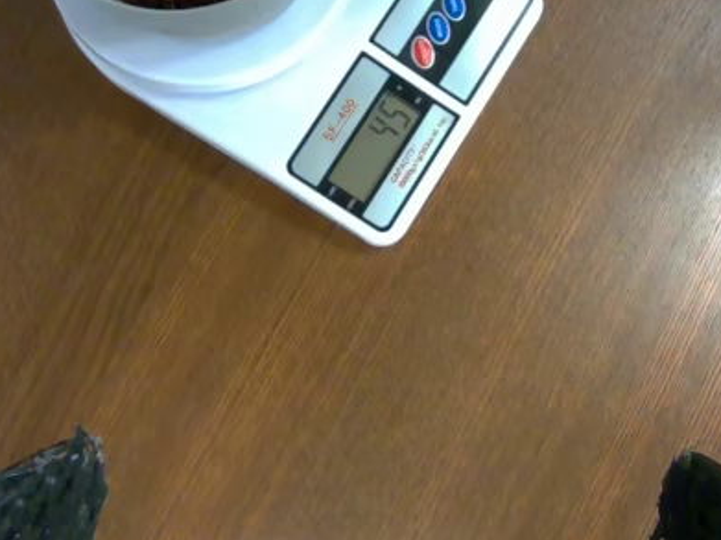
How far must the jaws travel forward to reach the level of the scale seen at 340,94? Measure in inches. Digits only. 8.5
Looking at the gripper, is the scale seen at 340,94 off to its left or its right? left
